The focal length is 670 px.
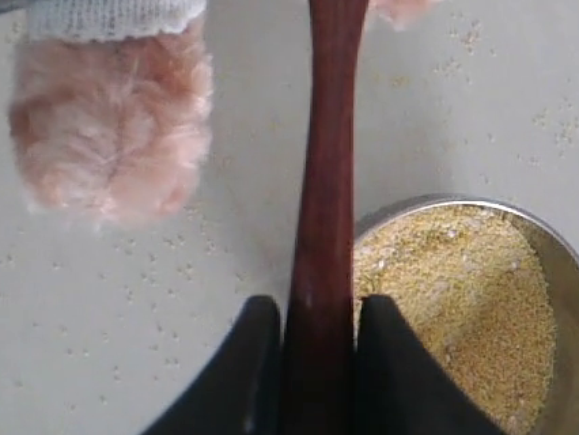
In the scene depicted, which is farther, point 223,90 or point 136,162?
point 223,90

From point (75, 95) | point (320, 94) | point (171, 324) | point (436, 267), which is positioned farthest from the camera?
point (171, 324)

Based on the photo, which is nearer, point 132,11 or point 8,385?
point 132,11

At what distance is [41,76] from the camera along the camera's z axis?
6.25 inches

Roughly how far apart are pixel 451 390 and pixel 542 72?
277mm

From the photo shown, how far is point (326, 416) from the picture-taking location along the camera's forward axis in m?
0.102

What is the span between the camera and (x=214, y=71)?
289mm

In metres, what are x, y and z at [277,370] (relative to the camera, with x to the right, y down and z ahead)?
(-0.002, 0.022, 0.101)

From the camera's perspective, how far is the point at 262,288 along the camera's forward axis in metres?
0.309

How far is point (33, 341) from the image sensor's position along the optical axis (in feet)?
0.947

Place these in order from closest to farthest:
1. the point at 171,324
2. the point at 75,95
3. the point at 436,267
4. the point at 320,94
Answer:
the point at 320,94, the point at 75,95, the point at 436,267, the point at 171,324

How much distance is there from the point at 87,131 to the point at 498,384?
0.736ft

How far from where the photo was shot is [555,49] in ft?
1.068

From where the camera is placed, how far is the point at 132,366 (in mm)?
300

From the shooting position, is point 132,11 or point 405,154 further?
point 405,154

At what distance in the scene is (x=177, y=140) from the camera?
0.162 meters

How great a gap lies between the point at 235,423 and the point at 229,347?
0.019 meters

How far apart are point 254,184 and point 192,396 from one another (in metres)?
0.218

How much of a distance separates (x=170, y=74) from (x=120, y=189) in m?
0.031

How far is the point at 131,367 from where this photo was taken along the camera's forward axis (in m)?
0.300

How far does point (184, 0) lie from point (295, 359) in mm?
106

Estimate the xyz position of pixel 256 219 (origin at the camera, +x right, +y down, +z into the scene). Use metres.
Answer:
(-0.015, 0.001, 0.303)

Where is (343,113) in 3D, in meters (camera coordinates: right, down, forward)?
(0.009, -0.018, 0.113)
